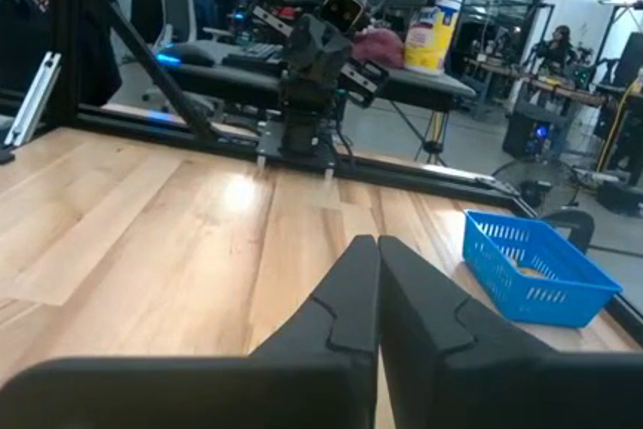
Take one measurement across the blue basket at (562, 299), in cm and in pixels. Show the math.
Real size: about 16.2 cm
Edge pixels: (466, 219), (588, 323)
Size in pixels = sqrt((588 - 466)^2 + (323 - 219)^2) = 160 px
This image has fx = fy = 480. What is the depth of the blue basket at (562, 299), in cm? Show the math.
Depth = focal length * real size / size in pixels = 480 * 16.2 / 160 = 48.6 cm
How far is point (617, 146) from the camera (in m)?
4.69
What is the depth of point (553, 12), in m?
5.14
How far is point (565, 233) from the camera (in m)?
0.72
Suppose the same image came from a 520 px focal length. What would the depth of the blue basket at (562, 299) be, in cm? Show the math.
Depth = focal length * real size / size in pixels = 520 * 16.2 / 160 = 52.6 cm
